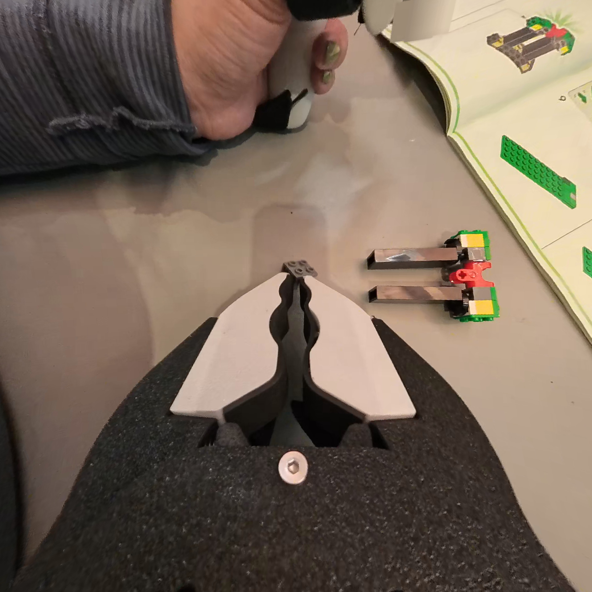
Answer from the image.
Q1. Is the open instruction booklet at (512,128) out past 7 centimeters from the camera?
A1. Yes

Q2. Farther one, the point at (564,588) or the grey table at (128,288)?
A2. The grey table at (128,288)

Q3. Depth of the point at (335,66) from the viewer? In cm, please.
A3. 13.0 centimeters

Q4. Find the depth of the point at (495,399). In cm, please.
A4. 15.1 centimeters

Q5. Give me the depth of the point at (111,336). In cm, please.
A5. 14.5 centimeters

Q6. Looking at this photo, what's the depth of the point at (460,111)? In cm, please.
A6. 17.1 centimeters

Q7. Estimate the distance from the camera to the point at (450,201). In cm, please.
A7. 17.2 centimeters

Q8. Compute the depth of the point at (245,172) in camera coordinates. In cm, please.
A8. 16.7 centimeters

